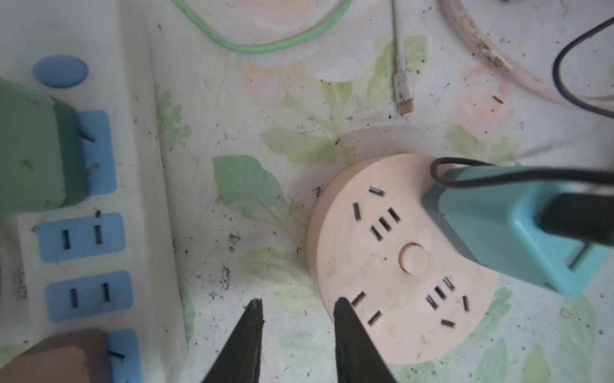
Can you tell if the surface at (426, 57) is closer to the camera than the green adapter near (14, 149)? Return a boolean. False
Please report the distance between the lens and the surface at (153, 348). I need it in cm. 10.9 cm
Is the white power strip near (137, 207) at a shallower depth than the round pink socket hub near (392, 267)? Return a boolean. True
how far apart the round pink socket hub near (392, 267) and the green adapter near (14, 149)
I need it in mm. 153 mm
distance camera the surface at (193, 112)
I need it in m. 0.132 m
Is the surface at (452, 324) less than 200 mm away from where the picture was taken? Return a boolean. True
